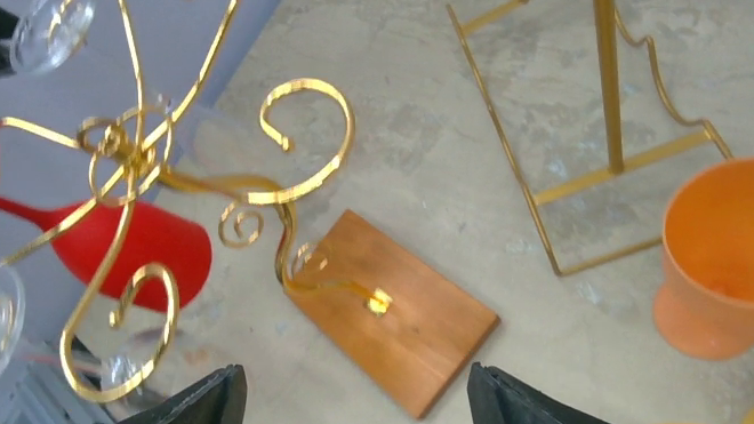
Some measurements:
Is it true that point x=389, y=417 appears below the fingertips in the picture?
Yes.
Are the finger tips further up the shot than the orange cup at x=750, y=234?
No.
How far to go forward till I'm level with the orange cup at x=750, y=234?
5.3 inches.
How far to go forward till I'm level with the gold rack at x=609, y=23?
8.2 inches.
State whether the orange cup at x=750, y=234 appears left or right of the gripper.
Right.
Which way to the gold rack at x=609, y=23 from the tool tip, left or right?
Right.
